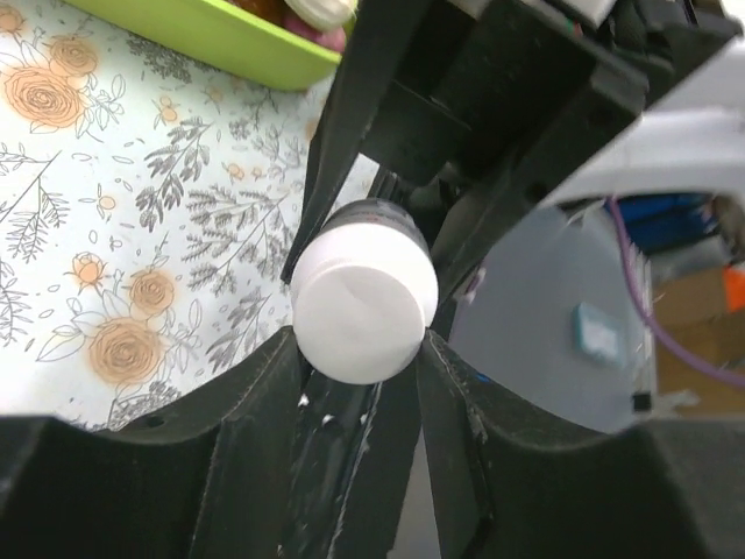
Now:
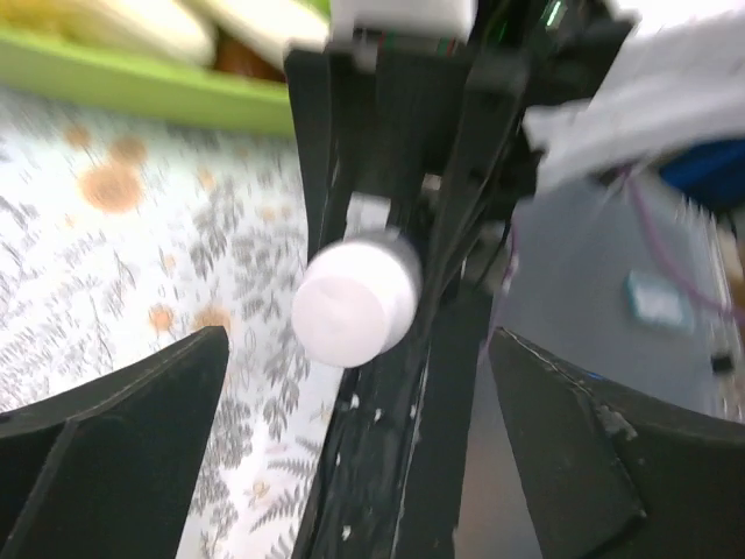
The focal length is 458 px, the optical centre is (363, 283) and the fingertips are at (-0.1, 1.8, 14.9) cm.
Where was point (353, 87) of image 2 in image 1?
[434, 25]
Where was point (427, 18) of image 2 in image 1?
out of view
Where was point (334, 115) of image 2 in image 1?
[400, 57]
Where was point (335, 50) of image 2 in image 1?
out of view
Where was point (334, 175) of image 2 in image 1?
[367, 126]
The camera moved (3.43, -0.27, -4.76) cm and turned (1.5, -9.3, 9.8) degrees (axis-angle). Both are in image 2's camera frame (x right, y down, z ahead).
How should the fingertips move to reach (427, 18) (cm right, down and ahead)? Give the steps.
In image 1: out of view, so can't triangulate
Depth by eye ≈ 18.3 cm
Right of the camera = (x − centre x) × depth / focal length = (427 − 363) × 18.3 / 458 = 2.6 cm
Down from the camera = (y − centre y) × depth / focal length = (18 − 283) × 18.3 / 458 = -10.6 cm
Offset = (right, down, depth) − fingertips = (2.6, -10.6, 18.3) − (-0.1, 1.8, 14.9) = (2.7, -12.4, 3.4) cm
Between the fingers? no
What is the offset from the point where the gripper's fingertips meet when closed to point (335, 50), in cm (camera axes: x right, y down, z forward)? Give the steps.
In image 1: out of view, so can't triangulate
Depth by eye ≈ 18.8 cm
Right of the camera = (x − centre x) × depth / focal length = (335 − 363) × 18.8 / 458 = -1.1 cm
Down from the camera = (y − centre y) × depth / focal length = (50 − 283) × 18.8 / 458 = -9.6 cm
Offset = (right, down, depth) − fingertips = (-1.1, -9.6, 18.8) − (-0.1, 1.8, 14.9) = (-1.0, -11.4, 3.9) cm
Between the fingers? no
